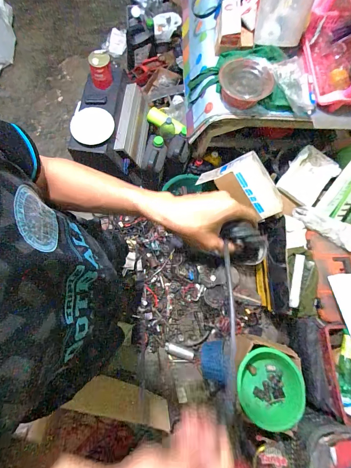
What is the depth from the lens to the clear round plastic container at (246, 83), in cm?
102.1
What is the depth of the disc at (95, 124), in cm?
127.4
